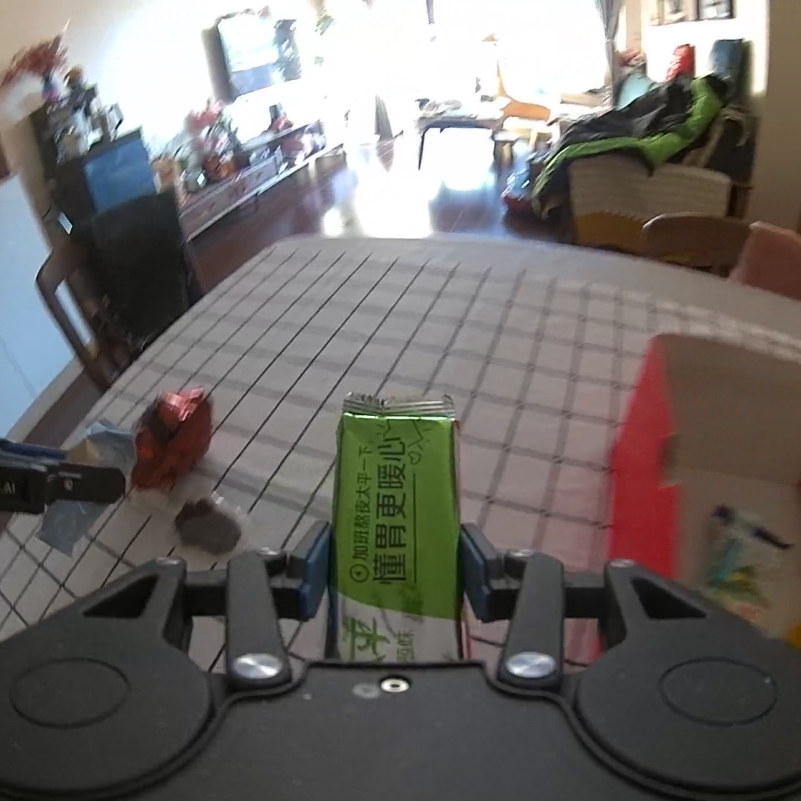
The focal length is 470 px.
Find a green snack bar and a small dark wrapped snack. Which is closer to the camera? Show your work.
Green snack bar: pixel (398, 493), depth ≈ 13.7 cm
Small dark wrapped snack: pixel (211, 524), depth ≈ 29.8 cm
Depths: 13.7 < 29.8
Closer to the camera: green snack bar
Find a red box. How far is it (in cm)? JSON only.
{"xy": [642, 437], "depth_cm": 23.1}
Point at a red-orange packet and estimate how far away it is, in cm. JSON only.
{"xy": [173, 446], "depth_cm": 30.0}
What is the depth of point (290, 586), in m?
0.095
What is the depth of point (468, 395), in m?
0.373
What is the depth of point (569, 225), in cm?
177.9
